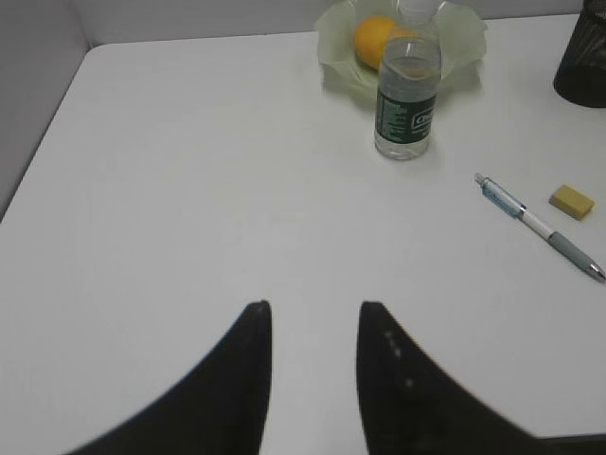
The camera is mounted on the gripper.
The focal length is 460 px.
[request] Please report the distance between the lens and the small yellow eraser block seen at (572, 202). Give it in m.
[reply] 0.440 meters or so.
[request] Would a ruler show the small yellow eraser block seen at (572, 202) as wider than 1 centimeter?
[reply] yes
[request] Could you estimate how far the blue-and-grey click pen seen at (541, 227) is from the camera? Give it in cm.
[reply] About 42.5 centimeters.
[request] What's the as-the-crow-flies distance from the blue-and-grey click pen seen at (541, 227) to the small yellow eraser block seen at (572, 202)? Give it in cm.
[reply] I'd say 4.6 centimeters.
